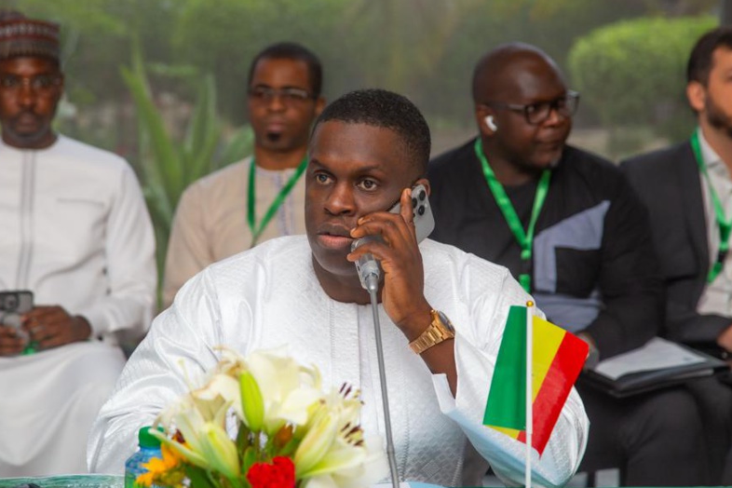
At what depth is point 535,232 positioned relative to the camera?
4507 millimetres

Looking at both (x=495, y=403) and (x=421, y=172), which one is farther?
(x=421, y=172)

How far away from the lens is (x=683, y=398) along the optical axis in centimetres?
413

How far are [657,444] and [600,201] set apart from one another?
105cm

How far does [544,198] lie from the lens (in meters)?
4.56

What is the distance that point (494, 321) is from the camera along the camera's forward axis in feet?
9.34

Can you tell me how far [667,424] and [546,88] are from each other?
4.65ft

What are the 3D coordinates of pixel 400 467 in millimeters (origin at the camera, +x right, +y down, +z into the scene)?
(86, 549, 2755)

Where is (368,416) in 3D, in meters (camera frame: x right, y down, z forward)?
(0.01, 0.42, 2.72)

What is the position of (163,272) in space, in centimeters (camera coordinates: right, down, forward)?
(-104, 15, 575)

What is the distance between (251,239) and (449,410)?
250 cm

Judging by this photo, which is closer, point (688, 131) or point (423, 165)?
point (423, 165)

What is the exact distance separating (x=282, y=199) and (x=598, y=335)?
4.91ft

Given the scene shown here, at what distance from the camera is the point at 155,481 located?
1744 mm

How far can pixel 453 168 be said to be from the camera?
468 centimetres

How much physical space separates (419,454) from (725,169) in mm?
2750

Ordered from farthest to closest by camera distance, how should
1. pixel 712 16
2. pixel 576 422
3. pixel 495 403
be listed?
pixel 712 16
pixel 576 422
pixel 495 403

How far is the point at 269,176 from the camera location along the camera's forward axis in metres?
5.03

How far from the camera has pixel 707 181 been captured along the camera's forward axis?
4871 millimetres

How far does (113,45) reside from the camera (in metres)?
5.79

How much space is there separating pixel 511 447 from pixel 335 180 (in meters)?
0.76

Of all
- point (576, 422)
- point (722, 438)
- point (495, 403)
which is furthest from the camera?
point (722, 438)

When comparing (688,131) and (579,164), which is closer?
(579,164)
